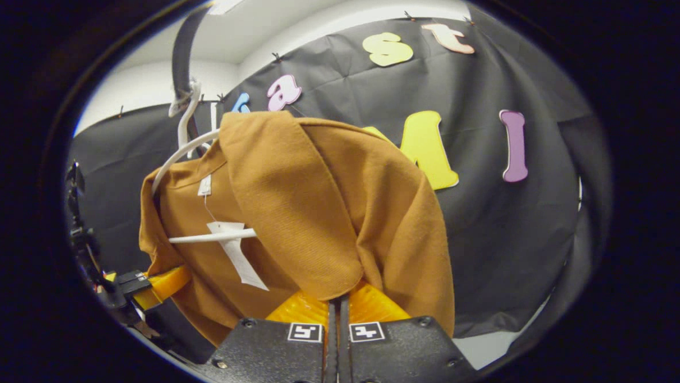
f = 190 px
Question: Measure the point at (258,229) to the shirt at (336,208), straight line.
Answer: 50 mm

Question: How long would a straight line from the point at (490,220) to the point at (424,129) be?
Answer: 438 mm

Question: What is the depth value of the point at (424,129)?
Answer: 551 mm

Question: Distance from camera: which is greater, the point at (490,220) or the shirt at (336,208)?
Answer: the point at (490,220)

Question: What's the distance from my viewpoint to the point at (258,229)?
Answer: 100 mm

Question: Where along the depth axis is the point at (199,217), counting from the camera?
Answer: 141 mm

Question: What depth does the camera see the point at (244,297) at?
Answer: 146 mm

